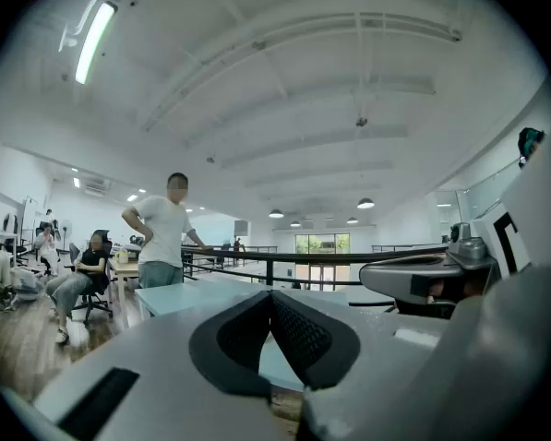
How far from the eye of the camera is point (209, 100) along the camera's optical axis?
1939mm

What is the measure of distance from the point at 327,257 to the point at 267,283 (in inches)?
23.24

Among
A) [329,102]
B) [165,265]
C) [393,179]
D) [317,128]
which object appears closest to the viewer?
[165,265]

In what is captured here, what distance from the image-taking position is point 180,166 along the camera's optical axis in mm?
3098

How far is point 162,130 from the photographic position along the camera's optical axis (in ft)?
7.517

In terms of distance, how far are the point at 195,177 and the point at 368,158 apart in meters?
5.076

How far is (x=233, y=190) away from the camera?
4917 millimetres

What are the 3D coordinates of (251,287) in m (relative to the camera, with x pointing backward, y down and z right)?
(-1.076, 0.554, -0.196)

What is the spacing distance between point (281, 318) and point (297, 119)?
3386 millimetres

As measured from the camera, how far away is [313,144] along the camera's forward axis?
3224 millimetres

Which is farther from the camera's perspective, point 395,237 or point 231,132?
point 395,237

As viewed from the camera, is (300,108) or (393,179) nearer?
(300,108)

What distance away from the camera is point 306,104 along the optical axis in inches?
86.53

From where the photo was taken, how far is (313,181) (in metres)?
4.740

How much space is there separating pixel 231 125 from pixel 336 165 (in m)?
3.206

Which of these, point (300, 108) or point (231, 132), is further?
point (231, 132)

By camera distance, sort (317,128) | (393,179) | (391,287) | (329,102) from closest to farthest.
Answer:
(391,287), (329,102), (317,128), (393,179)

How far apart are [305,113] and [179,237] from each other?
3.099 meters

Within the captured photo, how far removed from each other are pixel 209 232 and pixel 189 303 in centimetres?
511.5

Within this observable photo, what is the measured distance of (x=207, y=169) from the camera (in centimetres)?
382.9

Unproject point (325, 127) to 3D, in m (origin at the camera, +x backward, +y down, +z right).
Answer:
(-2.763, -2.130, 1.157)

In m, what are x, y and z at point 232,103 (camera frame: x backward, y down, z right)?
(-2.123, -2.239, -0.814)

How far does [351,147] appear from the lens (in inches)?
125.75
